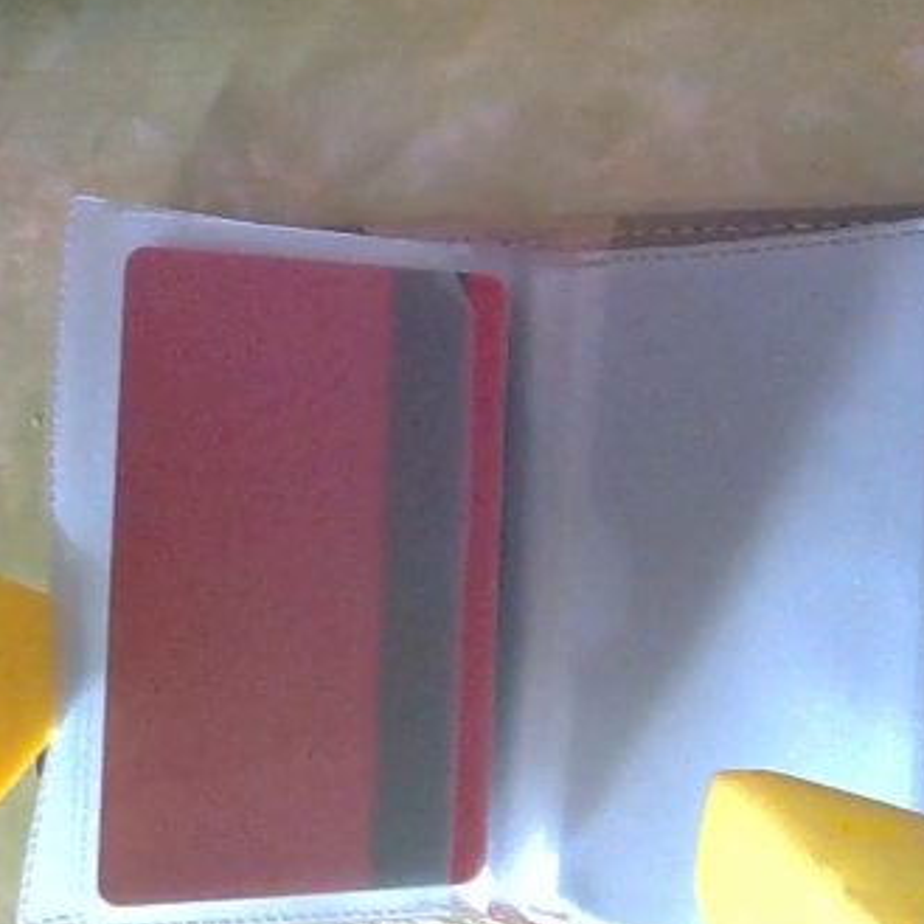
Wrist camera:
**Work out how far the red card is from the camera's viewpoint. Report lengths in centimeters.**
13.8

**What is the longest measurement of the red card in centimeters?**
8.4

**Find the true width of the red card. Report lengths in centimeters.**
5.3

